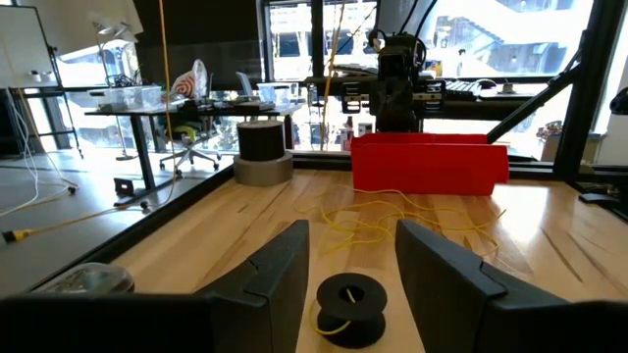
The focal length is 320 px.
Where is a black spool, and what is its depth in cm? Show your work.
Location: (340, 310)
Edge pixels: (321, 310), (383, 310)
Apparent size = 383 − 321 = 62 px
Physical size ≈ 5.6 cm
Depth = focal length × physical size ÷ apparent size = 320 × 5.6 ÷ 62 = 28.9 cm
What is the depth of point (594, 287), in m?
0.36
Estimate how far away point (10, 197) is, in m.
2.93
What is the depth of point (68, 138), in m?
4.00
